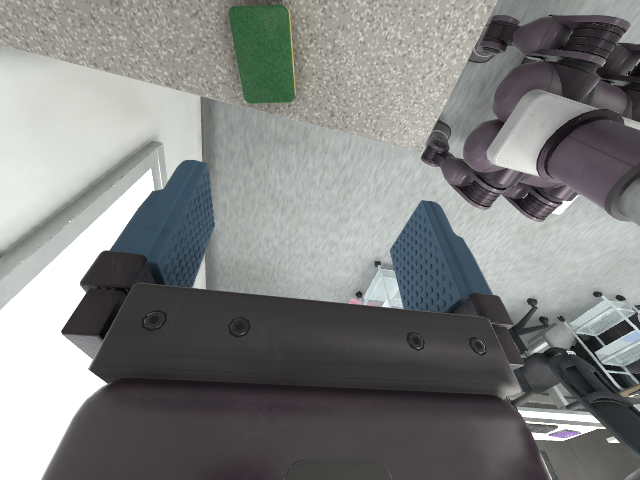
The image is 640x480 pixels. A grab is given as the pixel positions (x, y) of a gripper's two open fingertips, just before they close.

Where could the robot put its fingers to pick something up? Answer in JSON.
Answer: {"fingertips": [[231, 58], [302, 54]]}

